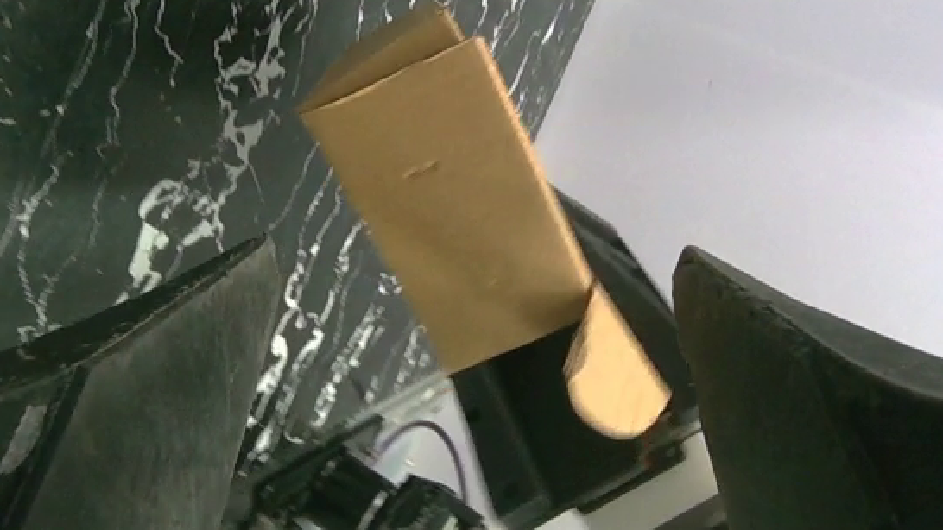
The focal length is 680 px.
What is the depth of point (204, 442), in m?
0.110
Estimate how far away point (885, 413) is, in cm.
7.0
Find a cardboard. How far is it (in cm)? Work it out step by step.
Pixel: (413, 119)
Edges: (404, 291), (557, 204)
Apparent span = √((557 − 404)² + (291 − 204)²) = 176 px
Real span ≈ 5.1 cm
Distance = focal length × real span ÷ apparent span = 680 × 5.1 ÷ 176 = 19.7 cm
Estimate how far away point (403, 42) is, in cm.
18.1
